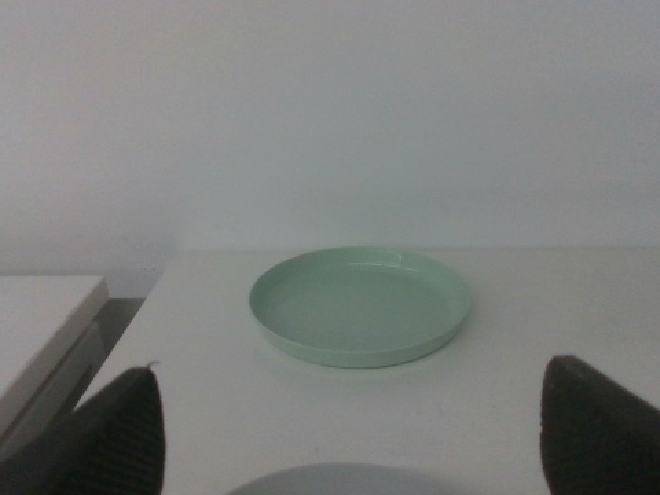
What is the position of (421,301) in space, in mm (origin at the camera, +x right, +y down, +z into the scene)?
(79, 47, 538)

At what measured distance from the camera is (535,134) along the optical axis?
0.590 m

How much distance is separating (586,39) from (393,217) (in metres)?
0.239

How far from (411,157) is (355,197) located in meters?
0.069

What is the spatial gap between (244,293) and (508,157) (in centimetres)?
28.5

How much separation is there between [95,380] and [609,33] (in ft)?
1.691

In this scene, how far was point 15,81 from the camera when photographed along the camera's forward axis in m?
0.593

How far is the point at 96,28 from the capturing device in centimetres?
56.9

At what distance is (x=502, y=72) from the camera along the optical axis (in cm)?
56.7

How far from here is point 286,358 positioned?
472 mm

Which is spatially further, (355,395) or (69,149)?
(69,149)

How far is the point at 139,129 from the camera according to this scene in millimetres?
607

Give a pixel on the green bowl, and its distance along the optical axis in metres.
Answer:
[360,305], 0.539 metres

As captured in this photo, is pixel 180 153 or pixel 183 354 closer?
pixel 183 354

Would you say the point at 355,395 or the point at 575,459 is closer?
the point at 575,459

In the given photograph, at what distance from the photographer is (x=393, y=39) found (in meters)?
0.561

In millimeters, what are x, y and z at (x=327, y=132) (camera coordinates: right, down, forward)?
(-2, -111, 600)

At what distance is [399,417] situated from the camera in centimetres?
40.6
